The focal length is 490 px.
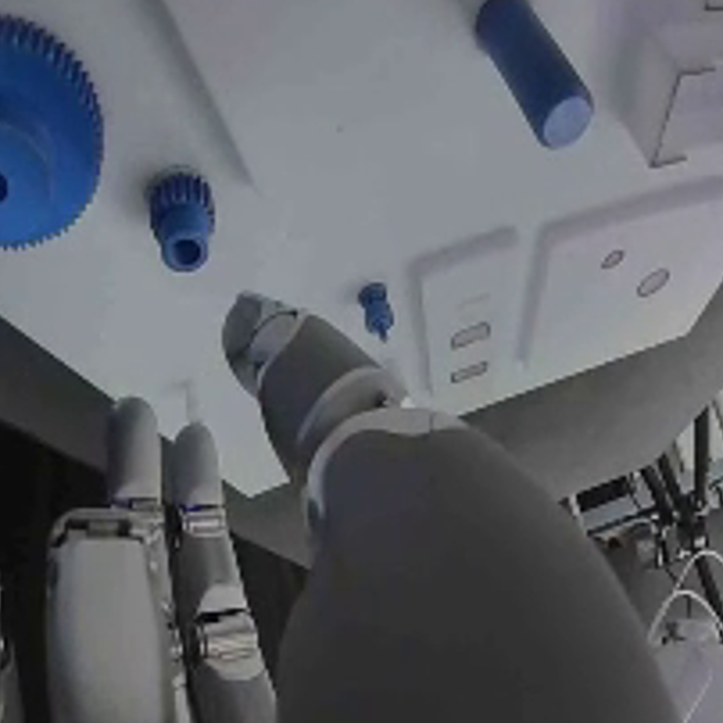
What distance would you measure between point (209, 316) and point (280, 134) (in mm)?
89

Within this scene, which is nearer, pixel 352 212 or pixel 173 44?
pixel 173 44

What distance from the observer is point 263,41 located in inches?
4.59

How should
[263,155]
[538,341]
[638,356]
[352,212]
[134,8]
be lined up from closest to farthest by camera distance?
[134,8] → [263,155] → [352,212] → [538,341] → [638,356]

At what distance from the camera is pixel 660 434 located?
0.605 m

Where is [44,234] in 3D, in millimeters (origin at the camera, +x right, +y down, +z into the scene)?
(-97, -37, 133)

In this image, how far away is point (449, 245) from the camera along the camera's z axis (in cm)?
22.1

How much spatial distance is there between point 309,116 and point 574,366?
0.279m

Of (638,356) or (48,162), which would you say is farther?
(638,356)

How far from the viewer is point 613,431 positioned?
1.740ft

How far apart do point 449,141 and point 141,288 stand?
125mm

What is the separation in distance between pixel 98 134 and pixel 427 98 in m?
0.096

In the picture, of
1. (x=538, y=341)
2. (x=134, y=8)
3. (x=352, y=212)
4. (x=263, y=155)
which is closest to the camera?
(x=134, y=8)

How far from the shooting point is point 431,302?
23.7cm

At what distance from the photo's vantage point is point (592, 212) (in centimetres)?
22.6

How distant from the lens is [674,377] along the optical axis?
0.452 meters

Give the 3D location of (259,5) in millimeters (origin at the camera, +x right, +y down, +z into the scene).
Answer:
(-22, -71, 109)

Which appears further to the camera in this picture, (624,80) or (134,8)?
(624,80)

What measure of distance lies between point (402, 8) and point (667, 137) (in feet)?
0.376

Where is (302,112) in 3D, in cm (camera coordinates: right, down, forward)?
(-1.6, -5.9, 13.8)

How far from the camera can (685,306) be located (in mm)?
313

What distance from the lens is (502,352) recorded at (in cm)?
30.2

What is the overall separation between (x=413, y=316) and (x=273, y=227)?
95mm
